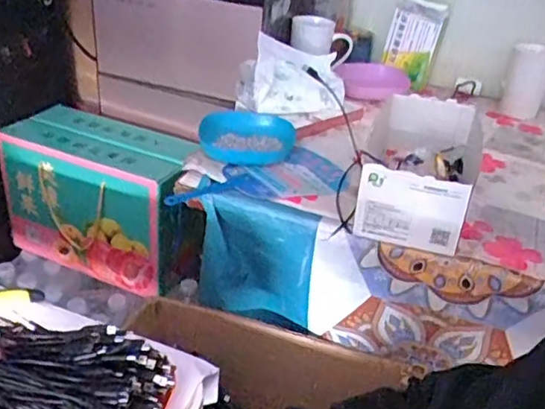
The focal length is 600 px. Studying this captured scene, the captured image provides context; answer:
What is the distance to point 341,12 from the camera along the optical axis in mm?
1143

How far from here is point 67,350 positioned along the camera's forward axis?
0.46 m

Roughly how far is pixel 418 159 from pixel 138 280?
21.08 inches

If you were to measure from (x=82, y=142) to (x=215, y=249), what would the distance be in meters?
0.34

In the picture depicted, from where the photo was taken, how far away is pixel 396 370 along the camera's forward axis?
0.80 metres

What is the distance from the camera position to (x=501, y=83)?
3.785 feet

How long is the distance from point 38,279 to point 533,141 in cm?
89.3

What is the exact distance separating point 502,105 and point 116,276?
0.84m

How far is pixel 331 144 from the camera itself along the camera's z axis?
0.91m

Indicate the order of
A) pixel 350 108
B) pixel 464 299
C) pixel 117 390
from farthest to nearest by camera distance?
pixel 350 108 → pixel 464 299 → pixel 117 390

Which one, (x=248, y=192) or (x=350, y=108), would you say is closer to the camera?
(x=248, y=192)

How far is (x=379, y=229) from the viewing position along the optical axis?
695 millimetres

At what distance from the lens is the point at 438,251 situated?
68.7cm

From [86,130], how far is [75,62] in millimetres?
174

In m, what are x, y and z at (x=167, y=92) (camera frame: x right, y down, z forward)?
(-0.182, -0.195, 1.036)

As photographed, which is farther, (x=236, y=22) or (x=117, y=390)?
(x=236, y=22)

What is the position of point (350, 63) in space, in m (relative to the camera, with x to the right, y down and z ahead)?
(0.150, -0.270, 1.152)

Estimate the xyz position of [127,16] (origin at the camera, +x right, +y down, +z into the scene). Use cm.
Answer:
(-24.4, -31.6, 100.9)

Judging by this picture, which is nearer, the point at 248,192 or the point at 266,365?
the point at 248,192

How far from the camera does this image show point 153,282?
101.2cm

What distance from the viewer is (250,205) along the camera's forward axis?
756 millimetres

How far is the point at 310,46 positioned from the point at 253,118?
0.20 metres

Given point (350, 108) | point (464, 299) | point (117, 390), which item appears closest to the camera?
point (117, 390)
